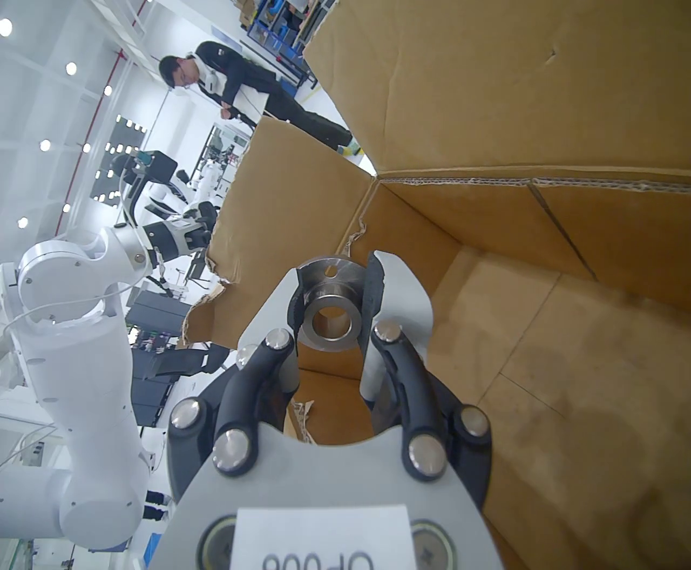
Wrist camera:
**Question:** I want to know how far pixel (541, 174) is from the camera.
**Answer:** about 12.4 centimeters

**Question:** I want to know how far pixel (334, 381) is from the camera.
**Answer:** about 31.1 centimeters

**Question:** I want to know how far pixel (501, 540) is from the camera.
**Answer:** about 19.3 centimeters

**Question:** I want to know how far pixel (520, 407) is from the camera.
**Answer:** about 22.1 centimeters

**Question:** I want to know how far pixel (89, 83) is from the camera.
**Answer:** about 477.3 centimeters

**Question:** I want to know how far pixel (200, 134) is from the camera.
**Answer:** about 629.4 centimeters

